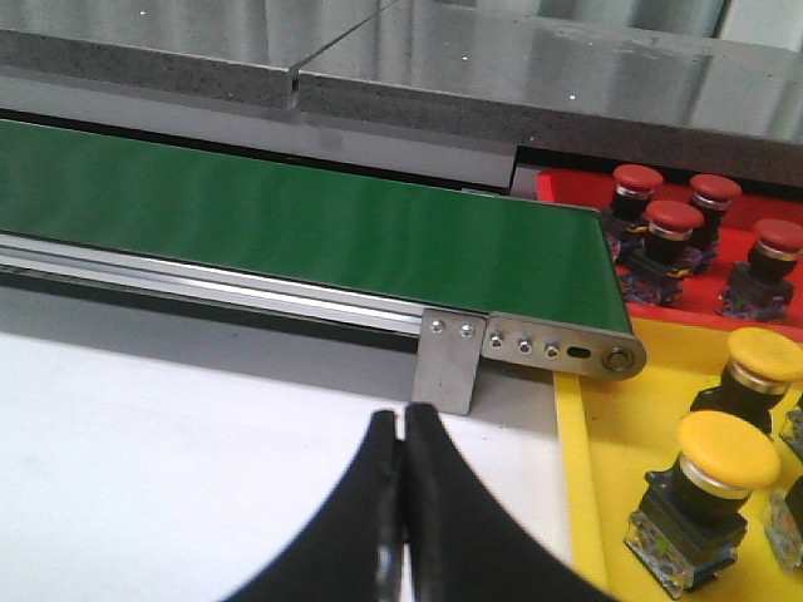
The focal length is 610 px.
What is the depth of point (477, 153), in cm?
62.9
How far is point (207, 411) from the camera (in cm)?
33.8
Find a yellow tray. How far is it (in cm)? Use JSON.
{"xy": [617, 427], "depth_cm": 35.1}
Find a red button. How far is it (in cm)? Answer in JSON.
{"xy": [634, 176], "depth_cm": 48.5}
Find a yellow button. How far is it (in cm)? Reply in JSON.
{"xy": [720, 444], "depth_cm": 23.9}
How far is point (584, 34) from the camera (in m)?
0.966
